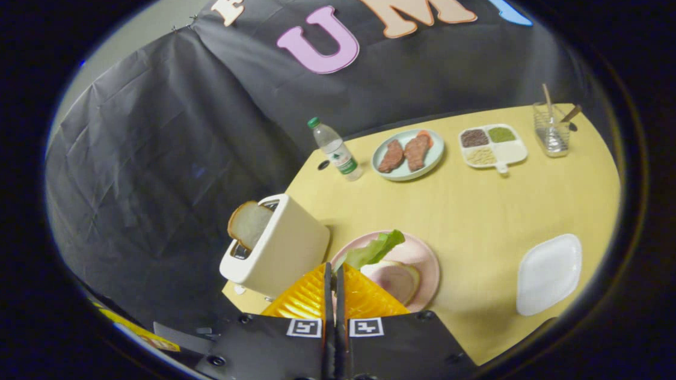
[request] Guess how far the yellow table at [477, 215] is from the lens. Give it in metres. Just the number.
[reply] 0.298
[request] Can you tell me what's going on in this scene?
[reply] A gripper is reaching over a light yellow table set with food, including a plate with a green leaf on it, a plate of meat and a divided dish of small grains or beans. There is also a toaster holding bread, a water bottle, a glass with utensils and an empty white dish. Dark sheeting hangs behind the table with large colourful letters on it.
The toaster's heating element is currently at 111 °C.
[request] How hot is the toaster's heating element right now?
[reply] The toaster's heating element is at 111 °C.
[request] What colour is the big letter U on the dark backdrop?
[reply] Light purple
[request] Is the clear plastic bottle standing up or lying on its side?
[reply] Standing upright
